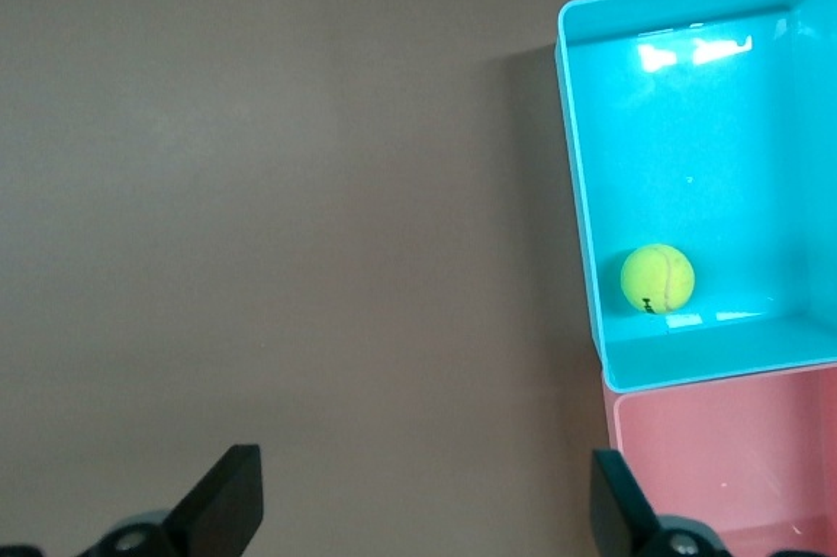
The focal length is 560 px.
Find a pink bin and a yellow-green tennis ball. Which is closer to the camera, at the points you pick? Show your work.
Pink bin: pixel (785, 459), depth ~ 58.3 cm
Yellow-green tennis ball: pixel (659, 277), depth ~ 50.0 cm
Compare the depths: 50.0 < 58.3
Closer: yellow-green tennis ball
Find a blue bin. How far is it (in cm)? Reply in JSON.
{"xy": [723, 96], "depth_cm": 52.8}
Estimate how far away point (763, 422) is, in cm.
57.7
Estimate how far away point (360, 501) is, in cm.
60.3
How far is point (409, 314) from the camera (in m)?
0.57
